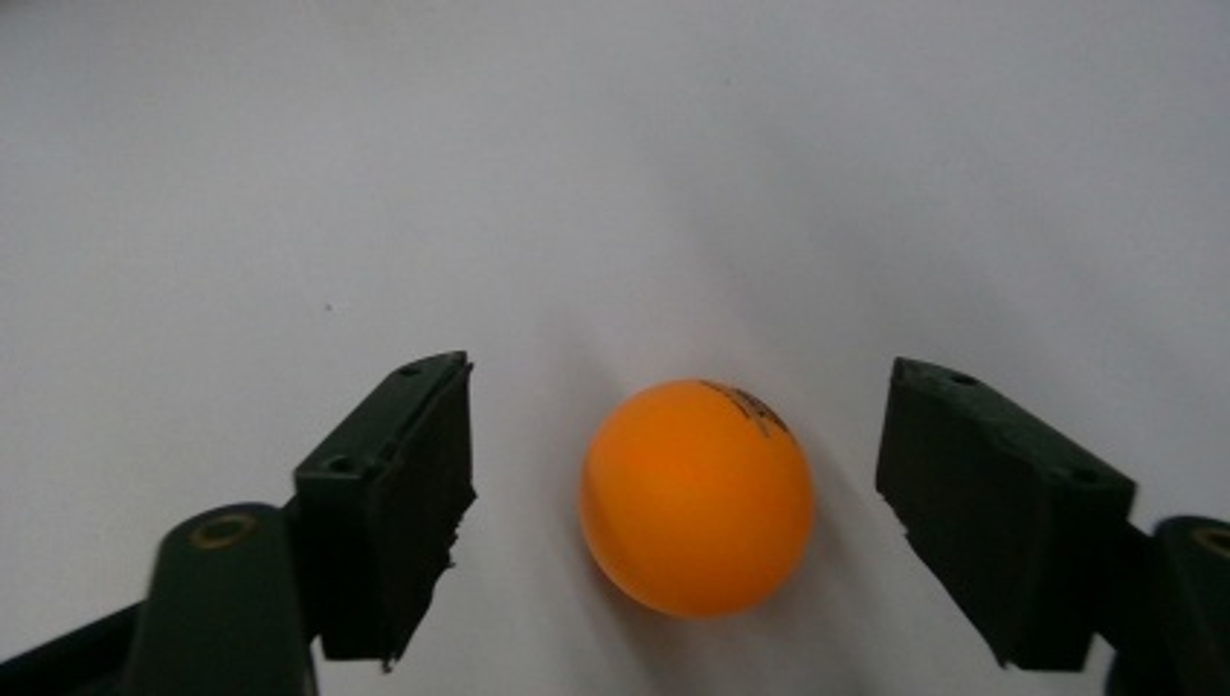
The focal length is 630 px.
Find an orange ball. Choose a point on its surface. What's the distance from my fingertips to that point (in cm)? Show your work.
Where the fingertips would meet: pixel (663, 384), depth ≈ 11.2 cm
Orange ball: pixel (697, 494), depth ≈ 9.4 cm
Ahead = object depth − fingertip depth = 9.4 − 11.2 = -1.8 cm
Right of the fingertips ≈ 0.4 cm
Down from the fingertips ≈ 1.5 cm
Straight-line distance = √(ahead² + right² + down²) = √((-1.8)² + 0.4² + 1.5²) = 2.4 cm
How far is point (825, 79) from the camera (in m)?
0.17
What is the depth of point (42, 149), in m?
0.17
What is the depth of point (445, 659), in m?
0.12
